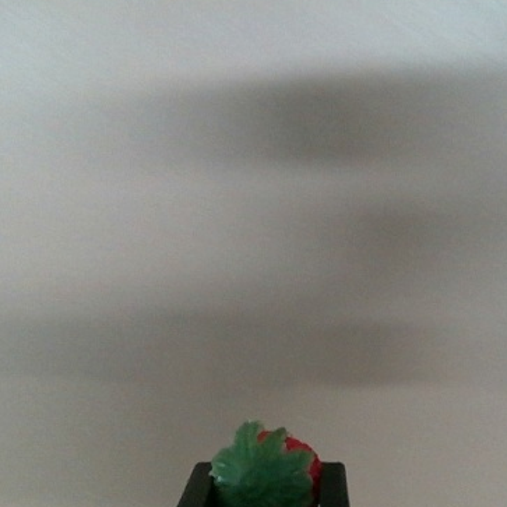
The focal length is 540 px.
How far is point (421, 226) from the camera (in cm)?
22.6
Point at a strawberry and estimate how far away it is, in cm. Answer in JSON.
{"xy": [266, 476], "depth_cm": 13.9}
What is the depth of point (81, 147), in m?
0.242
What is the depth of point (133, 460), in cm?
31.8
